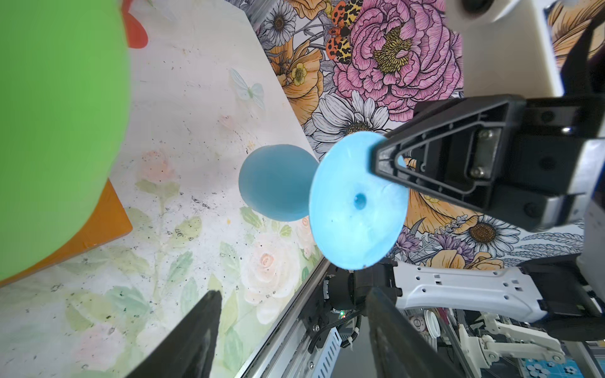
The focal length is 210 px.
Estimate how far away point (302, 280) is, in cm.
42.4
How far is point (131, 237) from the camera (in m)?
0.248
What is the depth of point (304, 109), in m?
0.736
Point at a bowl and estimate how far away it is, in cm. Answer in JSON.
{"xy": [275, 183], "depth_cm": 19.5}
